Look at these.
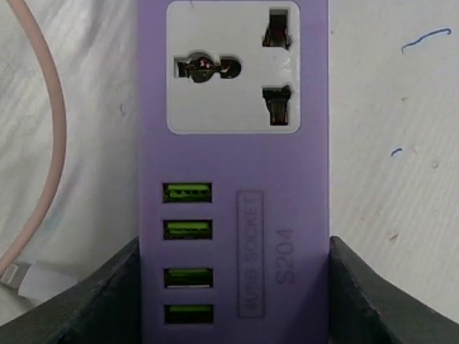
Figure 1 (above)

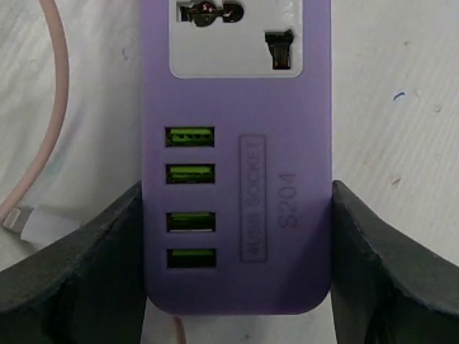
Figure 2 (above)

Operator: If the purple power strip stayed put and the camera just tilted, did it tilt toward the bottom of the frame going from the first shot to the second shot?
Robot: yes
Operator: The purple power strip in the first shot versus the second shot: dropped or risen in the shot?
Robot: dropped
